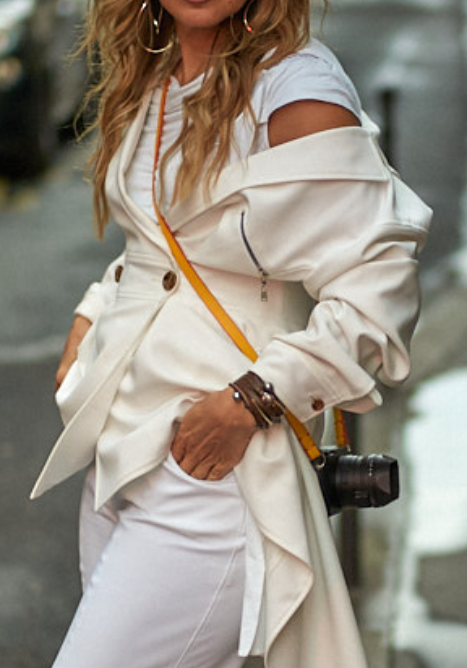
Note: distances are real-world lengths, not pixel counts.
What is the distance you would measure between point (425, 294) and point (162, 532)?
7.36 metres

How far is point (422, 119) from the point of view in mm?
17635

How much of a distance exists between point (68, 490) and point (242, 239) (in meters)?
4.15

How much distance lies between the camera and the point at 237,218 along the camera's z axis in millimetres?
2577

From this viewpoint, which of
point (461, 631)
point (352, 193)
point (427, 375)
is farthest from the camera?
point (427, 375)

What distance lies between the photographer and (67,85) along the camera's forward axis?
15085 millimetres

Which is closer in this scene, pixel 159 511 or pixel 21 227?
pixel 159 511

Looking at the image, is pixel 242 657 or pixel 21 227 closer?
pixel 242 657

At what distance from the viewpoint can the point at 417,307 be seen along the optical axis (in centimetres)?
262

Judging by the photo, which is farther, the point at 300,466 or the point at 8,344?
the point at 8,344

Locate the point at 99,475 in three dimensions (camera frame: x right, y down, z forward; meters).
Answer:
(-0.18, 0.19, 2.66)

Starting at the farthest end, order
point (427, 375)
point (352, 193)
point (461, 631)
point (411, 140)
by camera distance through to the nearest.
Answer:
point (411, 140) > point (427, 375) > point (461, 631) > point (352, 193)

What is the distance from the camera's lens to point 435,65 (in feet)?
74.6

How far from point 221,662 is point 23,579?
3.08 metres

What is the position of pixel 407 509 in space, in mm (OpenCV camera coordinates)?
(548, 554, 6160)

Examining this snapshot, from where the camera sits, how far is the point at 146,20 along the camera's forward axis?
9.18 ft

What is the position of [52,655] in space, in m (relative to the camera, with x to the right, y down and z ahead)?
(-0.46, 0.82, 5.01)

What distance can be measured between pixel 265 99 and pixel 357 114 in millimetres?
127

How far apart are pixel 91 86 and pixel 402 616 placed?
102 inches

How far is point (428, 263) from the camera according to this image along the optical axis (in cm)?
1088

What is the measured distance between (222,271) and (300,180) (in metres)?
0.19

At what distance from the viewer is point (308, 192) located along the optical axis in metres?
2.55

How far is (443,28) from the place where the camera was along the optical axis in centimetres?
2899
